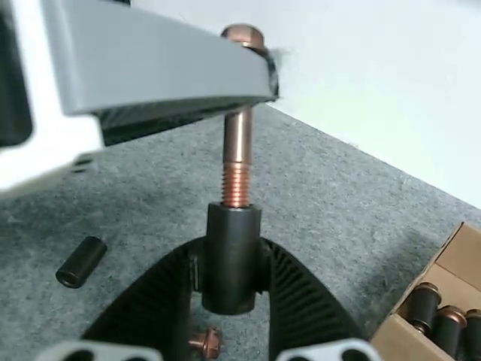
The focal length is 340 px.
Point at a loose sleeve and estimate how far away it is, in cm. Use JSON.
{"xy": [81, 262], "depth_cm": 22.8}
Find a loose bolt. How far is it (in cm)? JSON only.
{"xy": [205, 341], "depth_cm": 20.1}
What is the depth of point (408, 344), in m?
0.189
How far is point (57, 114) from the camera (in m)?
0.058
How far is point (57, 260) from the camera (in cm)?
23.9
